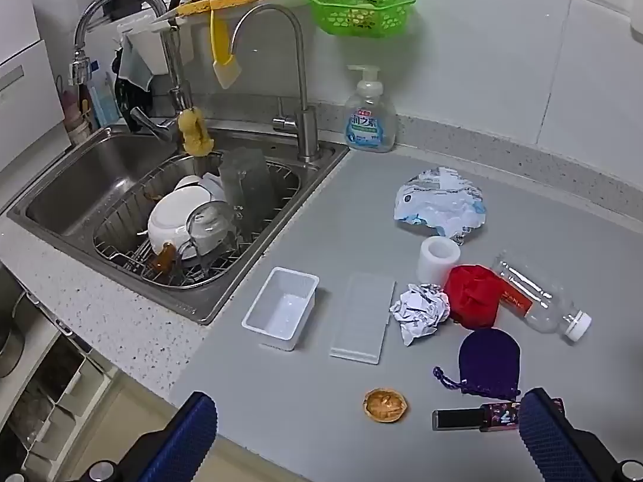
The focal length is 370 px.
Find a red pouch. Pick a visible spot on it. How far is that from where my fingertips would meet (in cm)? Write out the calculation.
Where the fingertips would meet: pixel (362, 390), depth ≈ 13.1 cm
Red pouch: pixel (475, 294), depth ≈ 33.9 cm
Forward = object depth − fingertip depth = 33.9 − 13.1 = 20.8 cm
Right of the fingertips ≈ 10.7 cm
Down from the fingertips ≈ -3.6 cm
Straight-line distance = √(forward² + right² + down²) = √(20.8² + 10.7² + (-3.6)²) = 23.7 cm
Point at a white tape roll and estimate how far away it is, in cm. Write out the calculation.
Location: (439, 256)
Edge pixels: (418, 257), (456, 264)
Size in the image = √((456 − 418)² + (264 − 257)²) = 39 px
True size ≈ 4.1 cm
Depth = focal length × true size ÷ size in the image = 370 × 4.1 ÷ 39 = 38.9 cm
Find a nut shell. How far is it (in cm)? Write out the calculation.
Location: (386, 405)
Edge pixels: (362, 405), (408, 405)
Size in the image = 408 − 362 = 46 px
True size ≈ 4.1 cm
Depth = focal length × true size ÷ size in the image = 370 × 4.1 ÷ 46 = 33.0 cm
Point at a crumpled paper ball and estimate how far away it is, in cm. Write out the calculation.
Location: (420, 311)
Edge pixels: (396, 321), (447, 297)
Size in the image = √((447 − 396)² + (321 − 297)²) = 56 px
True size ≈ 5.5 cm
Depth = focal length × true size ÷ size in the image = 370 × 5.5 ÷ 56 = 36.3 cm
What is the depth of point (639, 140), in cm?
40.1
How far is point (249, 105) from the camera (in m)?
0.65
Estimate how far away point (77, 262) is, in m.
0.44
